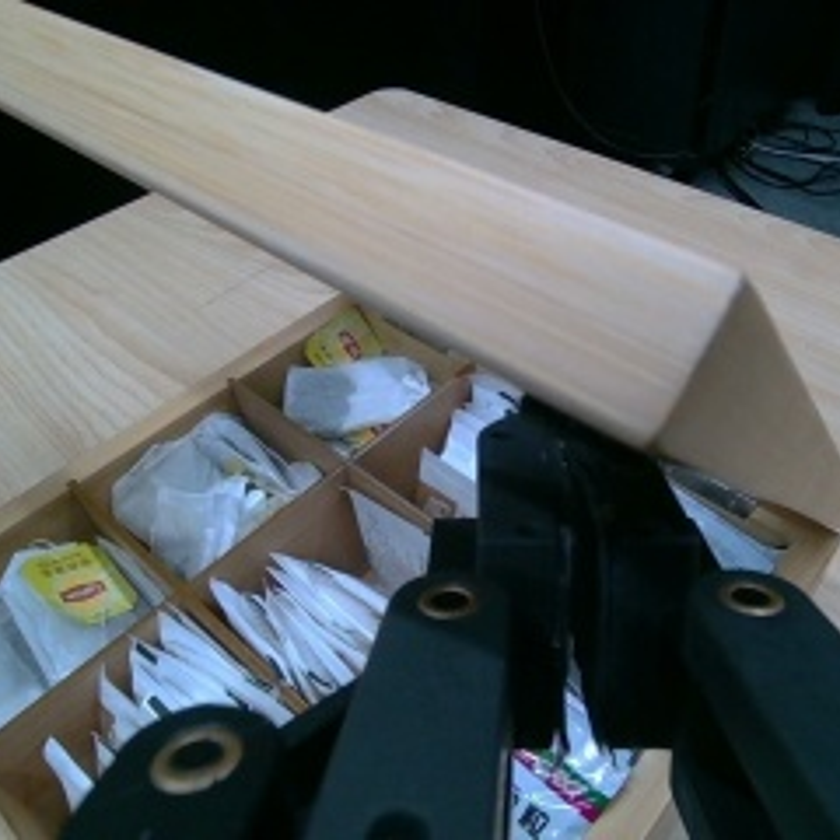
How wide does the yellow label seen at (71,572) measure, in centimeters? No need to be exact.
2 cm.

